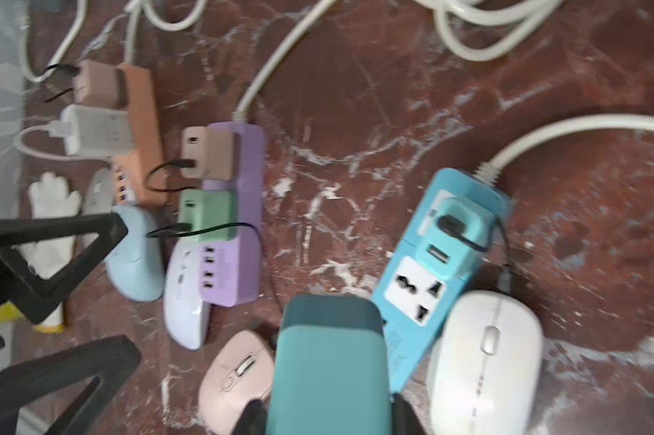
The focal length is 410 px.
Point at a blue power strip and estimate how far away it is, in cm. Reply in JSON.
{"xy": [431, 268], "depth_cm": 22.9}
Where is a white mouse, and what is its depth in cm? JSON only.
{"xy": [488, 351], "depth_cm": 25.1}
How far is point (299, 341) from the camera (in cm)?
9.7
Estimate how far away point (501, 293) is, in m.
0.263
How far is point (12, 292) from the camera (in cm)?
23.4
